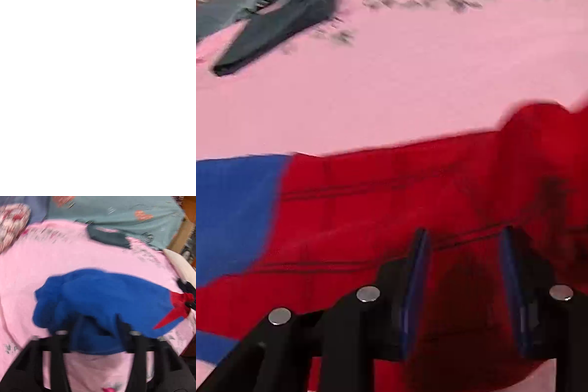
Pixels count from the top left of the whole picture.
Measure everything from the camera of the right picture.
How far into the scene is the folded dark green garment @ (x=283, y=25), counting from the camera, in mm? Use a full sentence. The camera sees the folded dark green garment @ (x=283, y=25) at a depth of 418 millimetres.
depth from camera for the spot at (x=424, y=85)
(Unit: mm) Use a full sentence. The spot at (x=424, y=85) is at a depth of 236 millimetres.
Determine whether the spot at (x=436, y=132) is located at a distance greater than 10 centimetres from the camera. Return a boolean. true
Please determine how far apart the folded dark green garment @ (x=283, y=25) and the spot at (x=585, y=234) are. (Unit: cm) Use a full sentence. The straight-line distance between the folded dark green garment @ (x=283, y=25) and the spot at (x=585, y=234) is 50.0 centimetres.
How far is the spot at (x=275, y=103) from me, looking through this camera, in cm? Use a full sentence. From the lens, the spot at (x=275, y=103) is about 32.1 centimetres away.
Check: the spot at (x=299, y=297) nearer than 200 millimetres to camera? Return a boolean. true
